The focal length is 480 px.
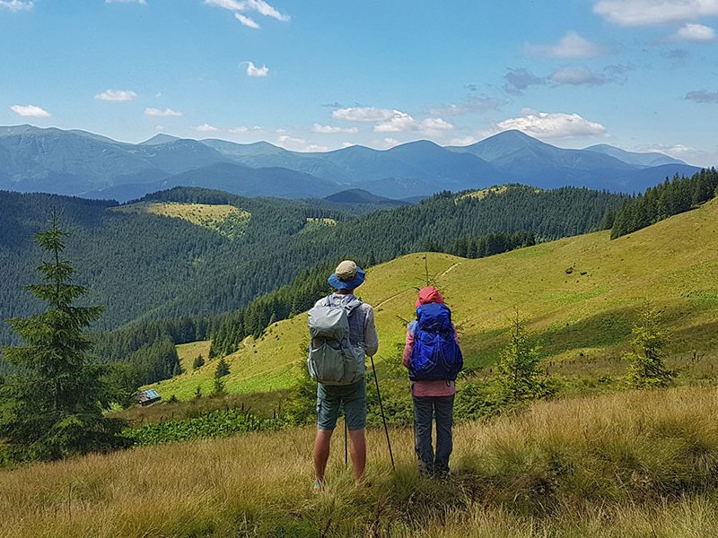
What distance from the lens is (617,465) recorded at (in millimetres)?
4745

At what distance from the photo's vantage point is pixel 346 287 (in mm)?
5062

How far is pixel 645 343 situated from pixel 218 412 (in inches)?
620

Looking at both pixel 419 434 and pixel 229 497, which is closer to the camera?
pixel 229 497

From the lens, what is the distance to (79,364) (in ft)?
42.5

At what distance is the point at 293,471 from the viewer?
492cm

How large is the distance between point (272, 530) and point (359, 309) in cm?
210

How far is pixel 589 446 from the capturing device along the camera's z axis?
5029 millimetres

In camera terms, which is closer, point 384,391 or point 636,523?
point 636,523

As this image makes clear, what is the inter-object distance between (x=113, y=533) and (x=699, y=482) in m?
5.17

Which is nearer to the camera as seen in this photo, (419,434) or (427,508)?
(427,508)

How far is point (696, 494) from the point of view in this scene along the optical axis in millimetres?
4329

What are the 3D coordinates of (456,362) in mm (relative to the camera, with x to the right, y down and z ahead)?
(1022, 985, 5031)

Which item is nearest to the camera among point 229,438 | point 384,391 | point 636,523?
point 636,523

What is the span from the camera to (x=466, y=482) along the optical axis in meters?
4.75

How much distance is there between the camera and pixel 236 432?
12909mm

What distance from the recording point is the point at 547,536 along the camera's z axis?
3.25m

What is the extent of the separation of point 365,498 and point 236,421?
41.2 feet

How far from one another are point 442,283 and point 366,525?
226 ft

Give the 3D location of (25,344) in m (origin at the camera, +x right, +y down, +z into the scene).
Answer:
(-8.90, 2.03, 13.07)

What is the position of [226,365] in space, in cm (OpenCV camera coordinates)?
(-2009, 1472, 7378)

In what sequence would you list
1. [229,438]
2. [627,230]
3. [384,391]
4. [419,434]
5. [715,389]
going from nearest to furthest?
[419,434]
[715,389]
[229,438]
[384,391]
[627,230]

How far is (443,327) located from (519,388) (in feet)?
30.0
